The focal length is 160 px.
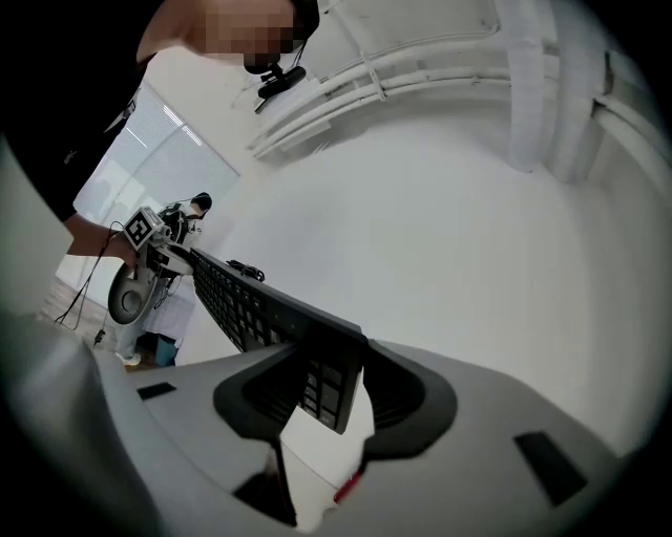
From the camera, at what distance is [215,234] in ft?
6.044

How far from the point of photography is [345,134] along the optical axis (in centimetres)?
144.0

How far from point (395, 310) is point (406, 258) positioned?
0.542ft

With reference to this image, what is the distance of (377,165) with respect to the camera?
806 millimetres

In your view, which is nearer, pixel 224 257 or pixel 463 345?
pixel 463 345

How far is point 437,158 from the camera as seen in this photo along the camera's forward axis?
60.4 cm

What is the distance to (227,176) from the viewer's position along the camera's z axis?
1853 millimetres

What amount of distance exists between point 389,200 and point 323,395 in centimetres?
67.5

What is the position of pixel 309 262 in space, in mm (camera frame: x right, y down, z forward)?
(-116, -6, 672)

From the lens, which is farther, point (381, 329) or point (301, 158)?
point (301, 158)

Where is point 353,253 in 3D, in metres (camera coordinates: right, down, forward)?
(0.062, -0.040, 0.578)

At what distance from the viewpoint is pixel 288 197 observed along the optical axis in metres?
1.197

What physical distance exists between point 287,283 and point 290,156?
244.1 cm

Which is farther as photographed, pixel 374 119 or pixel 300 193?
pixel 374 119

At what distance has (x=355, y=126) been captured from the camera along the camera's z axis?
149.0cm

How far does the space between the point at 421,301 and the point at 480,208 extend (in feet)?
1.254

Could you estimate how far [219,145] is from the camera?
1622 millimetres
